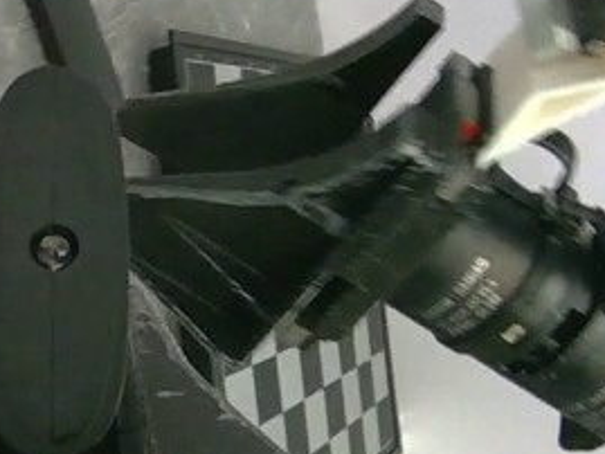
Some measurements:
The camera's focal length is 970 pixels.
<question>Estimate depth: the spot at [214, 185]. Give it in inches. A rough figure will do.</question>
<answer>I'd estimate 12 inches.</answer>
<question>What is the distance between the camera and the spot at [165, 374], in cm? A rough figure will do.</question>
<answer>It's 11 centimetres away.</answer>
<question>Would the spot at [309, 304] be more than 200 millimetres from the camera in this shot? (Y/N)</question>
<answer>Y</answer>
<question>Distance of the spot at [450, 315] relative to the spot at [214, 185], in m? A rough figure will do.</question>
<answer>About 0.09 metres apart.</answer>
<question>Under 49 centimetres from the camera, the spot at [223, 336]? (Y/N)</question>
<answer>Y</answer>
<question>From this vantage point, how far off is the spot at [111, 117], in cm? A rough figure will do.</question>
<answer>It's about 10 centimetres away.</answer>
